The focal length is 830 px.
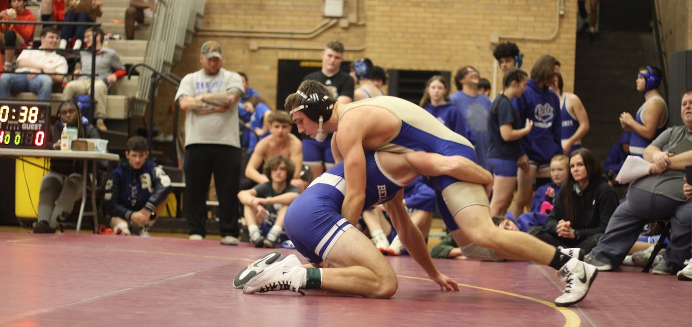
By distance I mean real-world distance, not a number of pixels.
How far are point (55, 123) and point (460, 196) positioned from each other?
6044 millimetres

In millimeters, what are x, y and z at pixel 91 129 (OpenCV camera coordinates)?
(-2908, -392, 9445)

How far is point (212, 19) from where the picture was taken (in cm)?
1561

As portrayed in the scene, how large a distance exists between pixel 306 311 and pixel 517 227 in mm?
4222

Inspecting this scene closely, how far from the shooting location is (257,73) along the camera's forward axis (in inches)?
613

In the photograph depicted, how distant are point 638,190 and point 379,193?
2661 millimetres

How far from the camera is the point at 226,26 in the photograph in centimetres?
1562

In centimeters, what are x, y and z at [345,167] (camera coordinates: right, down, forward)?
(0, 2, 415)

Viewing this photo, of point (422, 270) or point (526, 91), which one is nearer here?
point (422, 270)

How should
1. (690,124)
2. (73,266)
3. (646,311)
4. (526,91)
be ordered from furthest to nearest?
1. (526,91)
2. (690,124)
3. (73,266)
4. (646,311)

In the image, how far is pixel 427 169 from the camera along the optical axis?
4.29 metres

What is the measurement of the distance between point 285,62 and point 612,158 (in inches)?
271

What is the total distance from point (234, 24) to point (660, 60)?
7586 mm

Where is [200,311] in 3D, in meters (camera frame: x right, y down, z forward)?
(-0.61, 0.62, 3.46)

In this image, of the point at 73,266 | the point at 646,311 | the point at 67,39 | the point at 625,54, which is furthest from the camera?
the point at 625,54

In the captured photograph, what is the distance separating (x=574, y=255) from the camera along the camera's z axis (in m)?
4.24

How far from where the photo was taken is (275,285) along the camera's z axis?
4090 mm

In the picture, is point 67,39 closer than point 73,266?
No

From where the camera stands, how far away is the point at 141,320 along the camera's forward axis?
3.15 meters

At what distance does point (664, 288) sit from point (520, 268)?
1503mm

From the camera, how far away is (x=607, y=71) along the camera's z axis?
626 inches

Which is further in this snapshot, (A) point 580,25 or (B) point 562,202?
(A) point 580,25

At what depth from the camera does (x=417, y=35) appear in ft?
49.0
